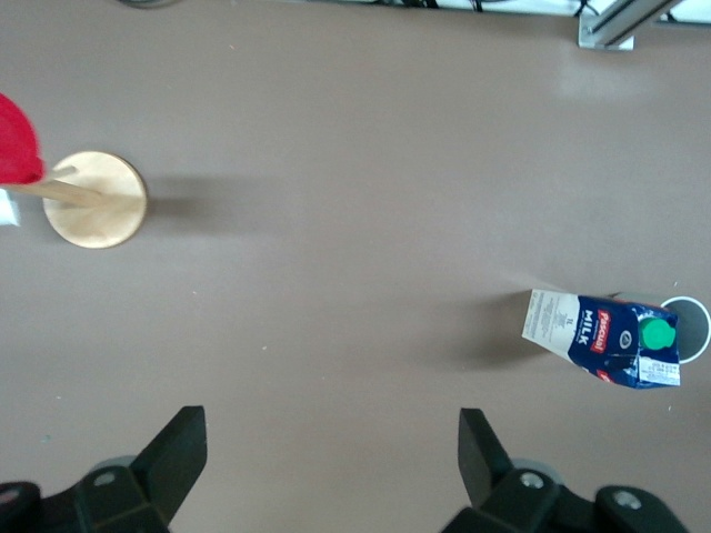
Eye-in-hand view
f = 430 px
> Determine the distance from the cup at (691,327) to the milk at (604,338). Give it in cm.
20.6 cm
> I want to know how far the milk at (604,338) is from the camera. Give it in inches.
17.6 in
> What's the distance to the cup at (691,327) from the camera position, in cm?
55.4 cm
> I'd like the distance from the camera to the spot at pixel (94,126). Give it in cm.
55.7 cm
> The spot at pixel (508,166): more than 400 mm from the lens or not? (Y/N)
Y
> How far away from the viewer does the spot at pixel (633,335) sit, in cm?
41.3 cm
